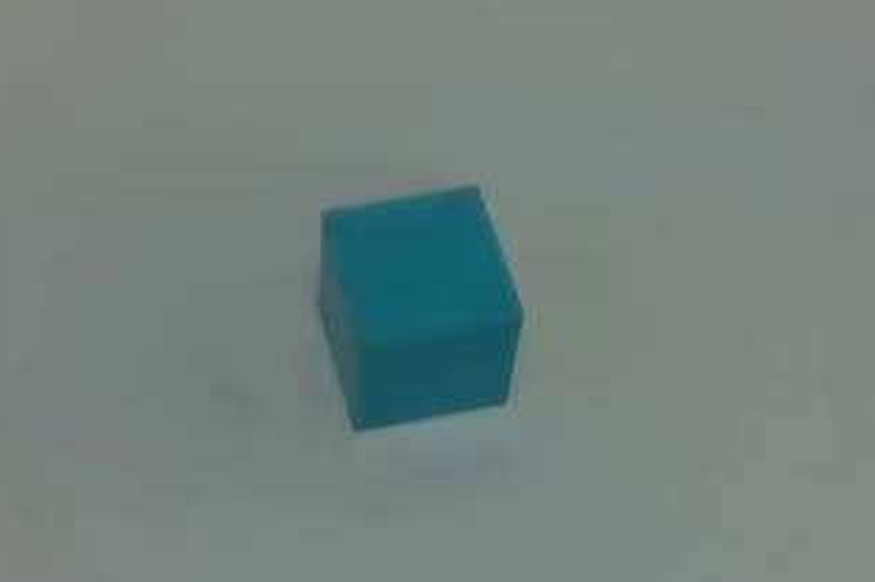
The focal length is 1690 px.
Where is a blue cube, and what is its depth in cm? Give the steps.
Position in the image: (416, 304)
Opposite edges: (401, 199), (440, 415)
Size in the image = √((440 - 401)² + (415 - 199)²) = 219 px
True size ≈ 5.5 cm
Depth = focal length · true size / size in the image = 1690 · 5.5 / 219 = 42.4 cm
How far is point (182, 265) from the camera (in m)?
0.452
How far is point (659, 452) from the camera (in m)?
0.431
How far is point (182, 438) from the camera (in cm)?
42.2
